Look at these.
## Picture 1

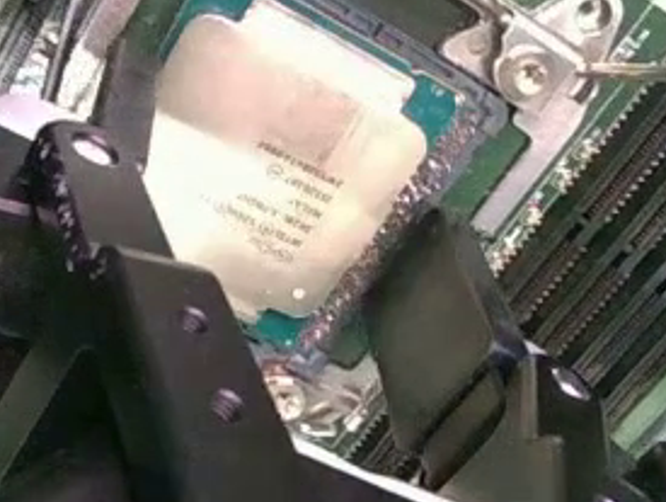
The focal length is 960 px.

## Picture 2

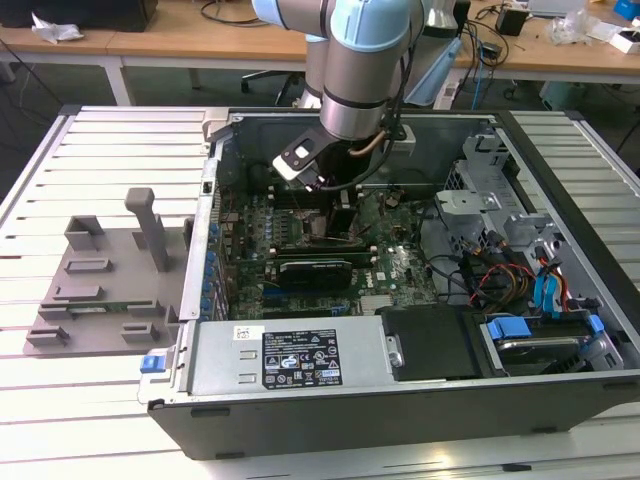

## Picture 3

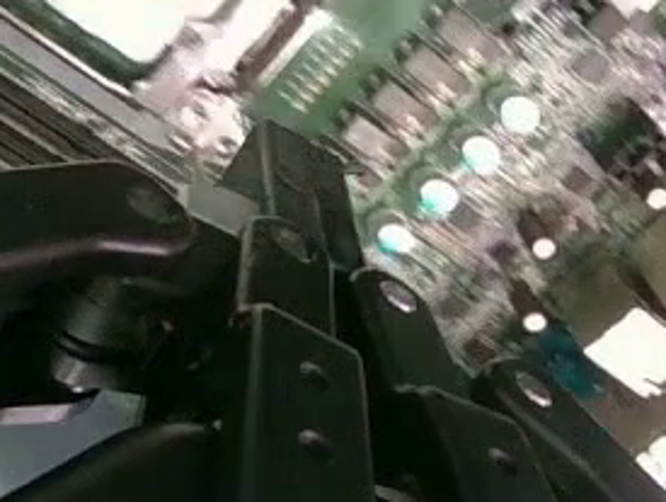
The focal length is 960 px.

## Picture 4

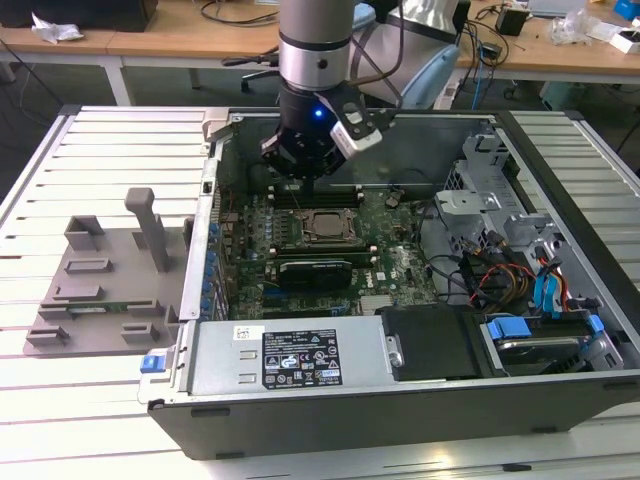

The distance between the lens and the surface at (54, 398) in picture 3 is 10.6 cm.
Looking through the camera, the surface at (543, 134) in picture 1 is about 16.1 cm away.
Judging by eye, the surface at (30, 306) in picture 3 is 10.6 cm from the camera.
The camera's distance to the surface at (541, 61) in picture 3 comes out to 22.7 cm.
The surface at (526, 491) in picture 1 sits 10.0 cm from the camera.
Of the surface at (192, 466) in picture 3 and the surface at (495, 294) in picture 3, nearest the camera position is the surface at (192, 466) in picture 3.
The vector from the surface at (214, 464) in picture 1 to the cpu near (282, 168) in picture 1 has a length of 7.9 cm.
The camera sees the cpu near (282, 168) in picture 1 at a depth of 14.5 cm.
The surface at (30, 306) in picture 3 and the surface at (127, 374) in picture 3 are 1.4 cm apart.
